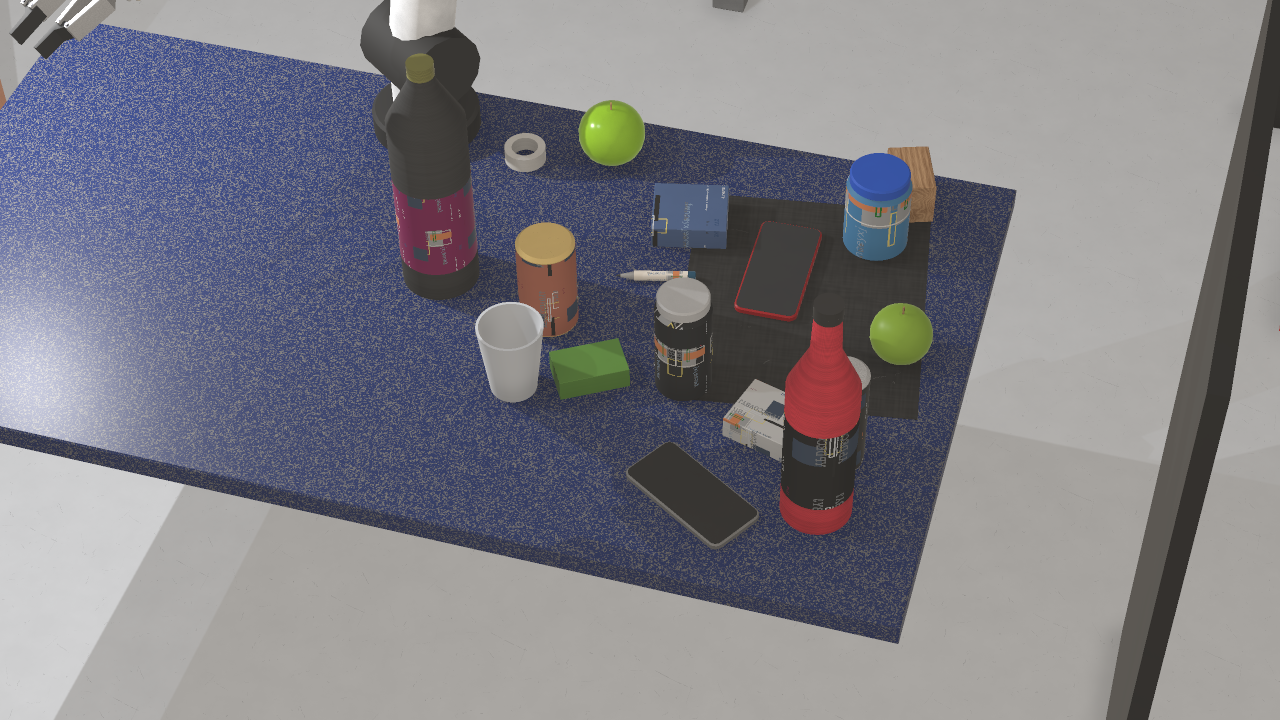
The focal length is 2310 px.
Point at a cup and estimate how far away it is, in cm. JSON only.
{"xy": [511, 349], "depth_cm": 245.1}
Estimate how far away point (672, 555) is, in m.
2.38
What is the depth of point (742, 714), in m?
3.20
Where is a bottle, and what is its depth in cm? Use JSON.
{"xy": [432, 185], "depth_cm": 250.8}
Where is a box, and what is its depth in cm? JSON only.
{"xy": [690, 216], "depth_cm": 268.2}
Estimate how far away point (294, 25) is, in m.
4.26
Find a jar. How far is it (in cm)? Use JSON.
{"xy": [877, 207], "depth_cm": 260.1}
